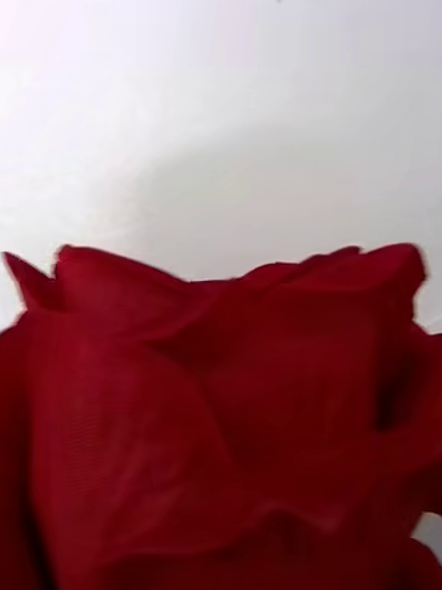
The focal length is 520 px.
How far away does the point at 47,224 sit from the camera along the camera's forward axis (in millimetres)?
126

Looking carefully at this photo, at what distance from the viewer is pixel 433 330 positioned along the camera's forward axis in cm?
10.8

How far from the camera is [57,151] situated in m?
0.129

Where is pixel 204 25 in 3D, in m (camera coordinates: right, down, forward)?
(-0.004, -0.064, 0.128)

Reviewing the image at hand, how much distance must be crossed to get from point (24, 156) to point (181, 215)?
1.69 inches

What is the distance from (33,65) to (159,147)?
41mm

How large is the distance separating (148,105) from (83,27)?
0.028 meters

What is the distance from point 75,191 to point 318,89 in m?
0.061

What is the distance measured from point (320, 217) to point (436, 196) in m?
0.025

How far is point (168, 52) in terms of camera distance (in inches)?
5.06

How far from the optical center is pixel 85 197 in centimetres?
12.5

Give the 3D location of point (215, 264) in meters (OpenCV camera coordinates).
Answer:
(-0.001, -0.007, 0.118)

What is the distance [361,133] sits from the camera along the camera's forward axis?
0.385ft

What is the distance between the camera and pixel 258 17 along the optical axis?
0.126 m

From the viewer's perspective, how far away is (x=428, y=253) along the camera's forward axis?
0.110 m

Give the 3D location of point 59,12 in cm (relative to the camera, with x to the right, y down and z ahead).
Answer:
(-4.1, -7.1, 13.5)

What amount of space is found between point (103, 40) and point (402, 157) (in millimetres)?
78

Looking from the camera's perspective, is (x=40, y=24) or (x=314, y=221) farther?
(x=40, y=24)

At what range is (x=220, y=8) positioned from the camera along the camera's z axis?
0.128m
